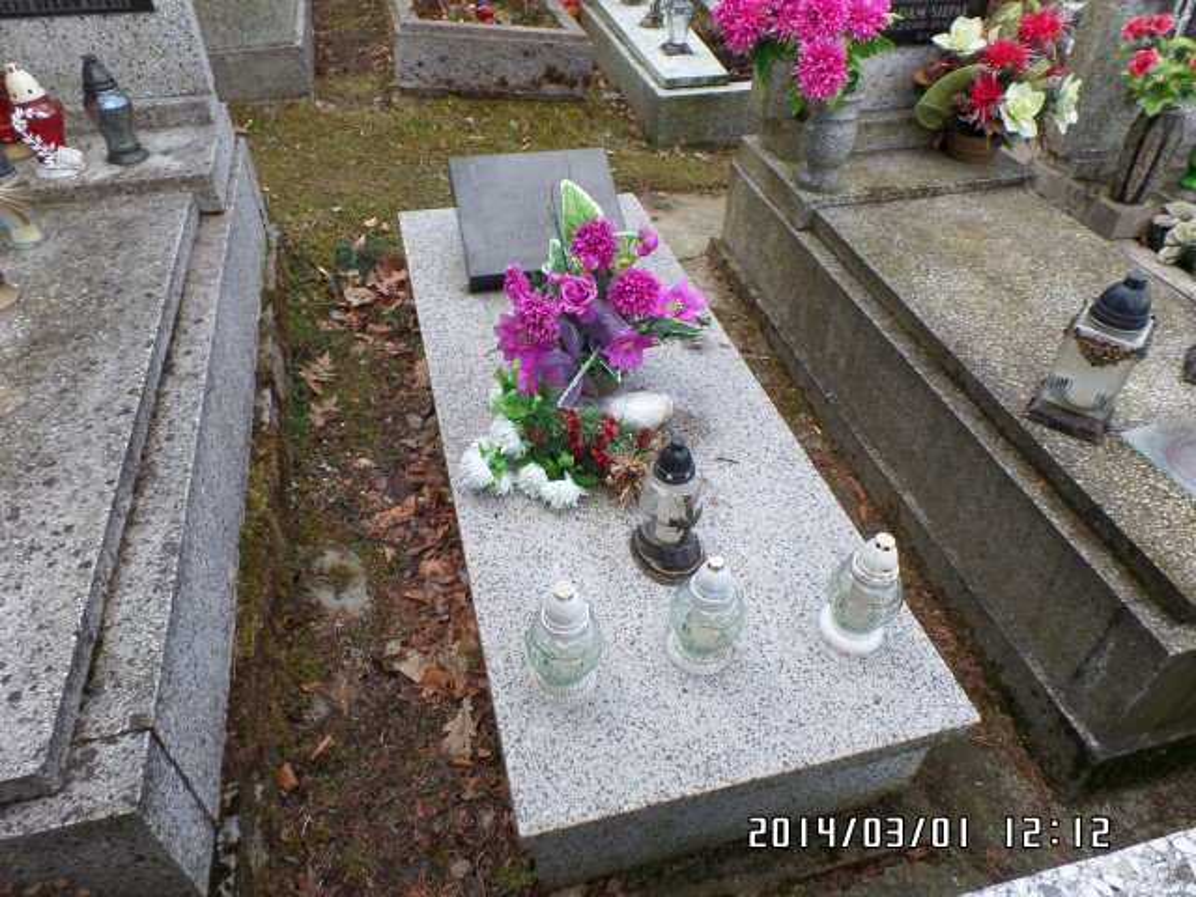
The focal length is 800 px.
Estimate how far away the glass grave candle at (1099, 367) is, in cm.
150.9
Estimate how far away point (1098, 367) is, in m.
1.446
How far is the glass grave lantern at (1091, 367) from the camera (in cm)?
150.9
